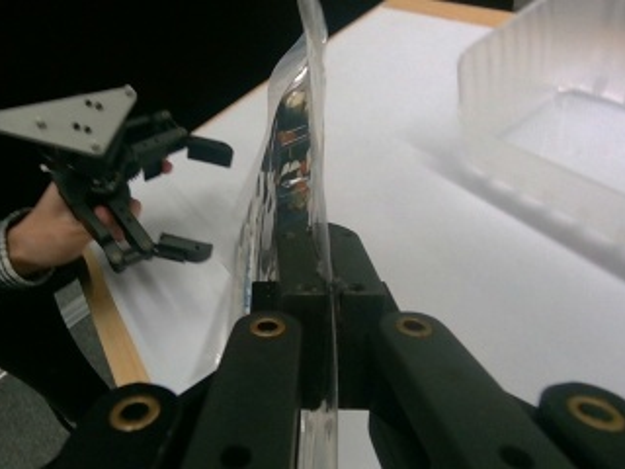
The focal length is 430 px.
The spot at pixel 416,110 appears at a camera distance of 0.44 m.
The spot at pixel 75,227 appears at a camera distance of 0.31 m.
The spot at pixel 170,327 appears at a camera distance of 0.35 m.
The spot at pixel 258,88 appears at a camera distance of 0.55 m.
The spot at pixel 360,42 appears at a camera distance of 0.55 m.
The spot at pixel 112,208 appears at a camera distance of 0.30 m.
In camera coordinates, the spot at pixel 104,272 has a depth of 0.42 m.
